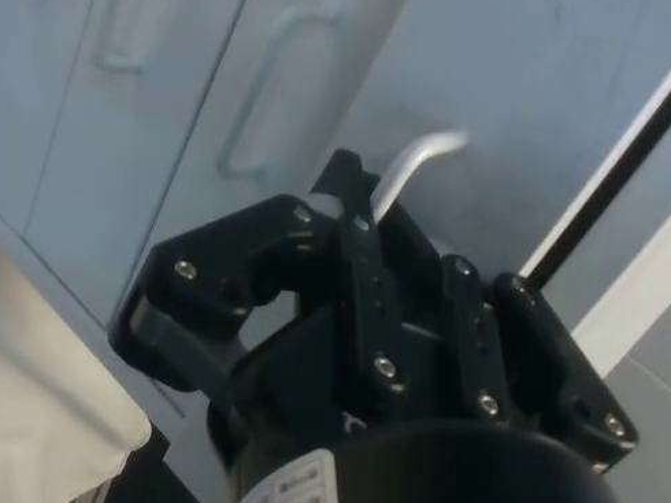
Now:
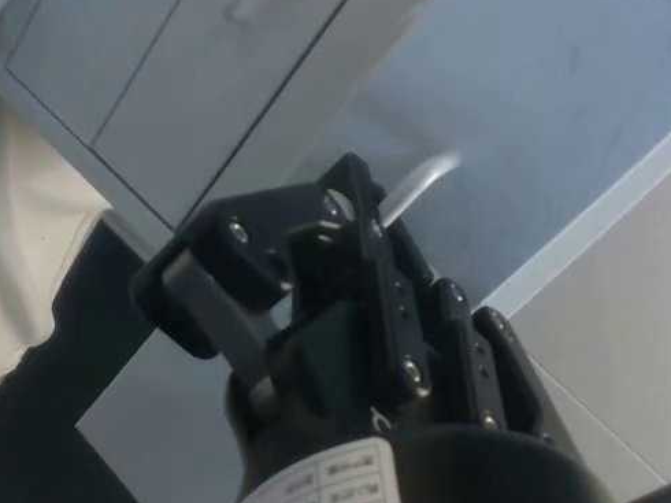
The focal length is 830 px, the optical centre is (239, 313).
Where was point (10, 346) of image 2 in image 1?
[101, 450]
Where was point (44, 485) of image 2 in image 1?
out of view
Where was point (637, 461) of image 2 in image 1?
out of view
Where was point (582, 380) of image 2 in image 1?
out of view
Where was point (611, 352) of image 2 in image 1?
out of view
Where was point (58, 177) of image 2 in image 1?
hidden
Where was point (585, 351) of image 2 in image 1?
out of view
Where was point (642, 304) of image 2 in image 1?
out of view
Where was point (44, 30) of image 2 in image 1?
out of view
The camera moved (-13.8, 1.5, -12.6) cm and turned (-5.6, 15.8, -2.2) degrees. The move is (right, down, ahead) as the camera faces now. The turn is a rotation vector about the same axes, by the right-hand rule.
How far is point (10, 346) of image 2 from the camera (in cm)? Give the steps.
In image 1: (101, 450)
Lens distortion: small
With the camera's turn undone = (101, 450) rotated by (5.6, -15.8, 2.2) degrees = (-153, 365)
Disparity in x = -153 − 10 = -163 px
Pixels from centre = -153 − 239 = -392 px
Depth = (focal length × move right − pixels from centre × move ahead) / disparity = (830 × (-13.8) − (-392) × (-12.6)) / (-163) = (-11454 − 4939.2) / (-163) = -16393.2 / (-163) = 100.6 cm
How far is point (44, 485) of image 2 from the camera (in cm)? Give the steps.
In image 1: out of view, so can't triangulate
Estimated depth ≈ 117.4 cm
